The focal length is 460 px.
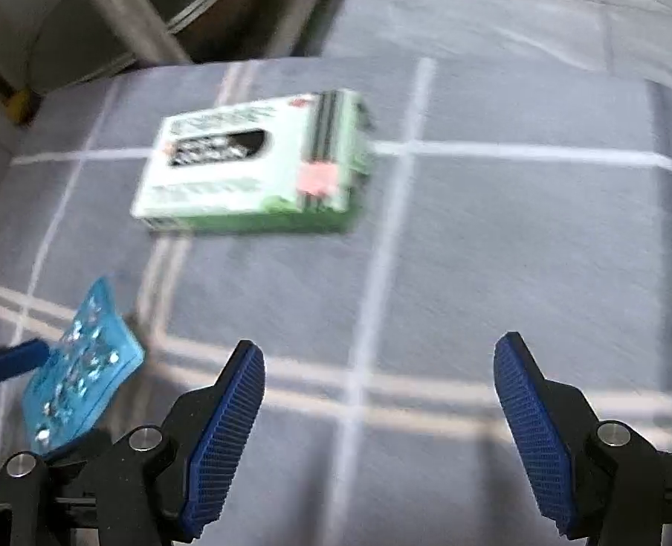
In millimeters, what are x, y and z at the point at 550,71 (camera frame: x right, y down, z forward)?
(118, -111, 216)

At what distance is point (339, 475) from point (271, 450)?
0.034m

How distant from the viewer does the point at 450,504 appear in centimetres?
16.9

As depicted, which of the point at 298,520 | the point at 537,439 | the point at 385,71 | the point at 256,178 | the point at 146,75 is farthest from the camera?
the point at 146,75

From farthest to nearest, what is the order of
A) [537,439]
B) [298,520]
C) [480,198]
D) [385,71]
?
[385,71] > [480,198] > [298,520] > [537,439]

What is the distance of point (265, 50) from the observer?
45.9 cm

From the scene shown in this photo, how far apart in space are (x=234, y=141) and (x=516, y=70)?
0.533ft

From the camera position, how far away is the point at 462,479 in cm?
17.1

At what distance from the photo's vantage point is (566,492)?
0.214ft

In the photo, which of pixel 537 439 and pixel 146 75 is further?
pixel 146 75

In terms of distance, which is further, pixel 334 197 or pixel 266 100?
pixel 266 100

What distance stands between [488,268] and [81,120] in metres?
0.335

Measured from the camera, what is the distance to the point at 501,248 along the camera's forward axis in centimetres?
19.7

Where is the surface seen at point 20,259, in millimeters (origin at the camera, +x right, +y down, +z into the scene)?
(-248, -4, 296)

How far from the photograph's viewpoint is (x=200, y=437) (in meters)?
0.083

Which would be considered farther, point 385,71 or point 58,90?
point 58,90

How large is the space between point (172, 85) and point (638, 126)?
0.307m

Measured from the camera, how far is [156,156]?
0.257 metres

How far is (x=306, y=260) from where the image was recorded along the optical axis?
22.5cm

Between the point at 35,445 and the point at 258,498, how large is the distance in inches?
4.68

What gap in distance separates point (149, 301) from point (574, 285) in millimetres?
221

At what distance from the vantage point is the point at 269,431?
0.665ft

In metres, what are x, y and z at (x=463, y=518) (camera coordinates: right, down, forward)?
(0.050, 0.103, 0.165)
